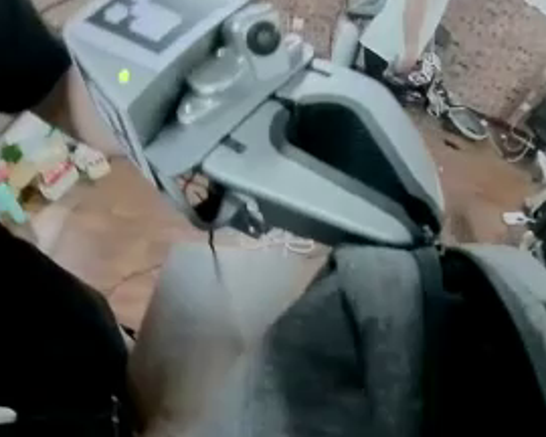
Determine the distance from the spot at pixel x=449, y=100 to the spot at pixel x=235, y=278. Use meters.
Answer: That's roughly 3.189 m.
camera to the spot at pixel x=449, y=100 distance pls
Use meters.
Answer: It's 2.797 m away.
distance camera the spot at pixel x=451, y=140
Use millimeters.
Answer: The depth is 2509 mm.
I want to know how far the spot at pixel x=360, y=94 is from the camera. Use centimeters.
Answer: About 16.4 cm from the camera.
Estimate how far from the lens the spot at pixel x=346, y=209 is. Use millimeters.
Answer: It's roughly 138 mm from the lens.
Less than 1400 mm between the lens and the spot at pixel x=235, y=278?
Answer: Yep
